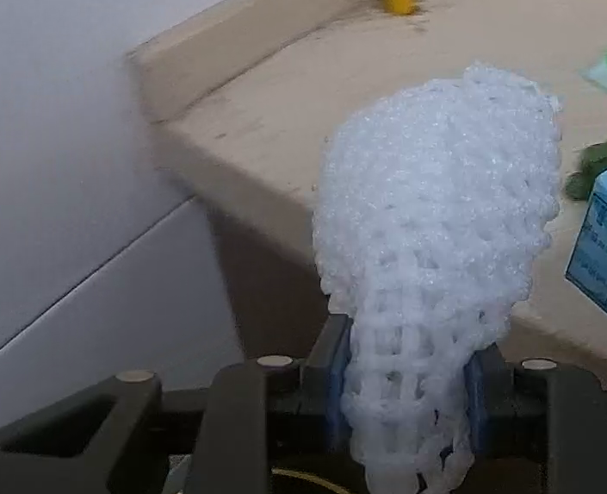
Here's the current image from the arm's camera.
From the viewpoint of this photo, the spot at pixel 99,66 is 12.3 in away.
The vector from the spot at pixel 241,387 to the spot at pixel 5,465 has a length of 1.5 in.
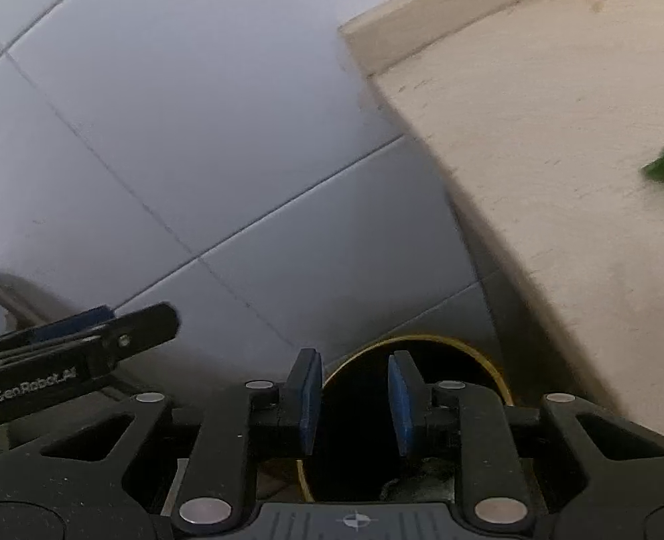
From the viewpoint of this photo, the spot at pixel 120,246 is 16.2 in away.
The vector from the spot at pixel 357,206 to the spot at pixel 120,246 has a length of 8.5 in.
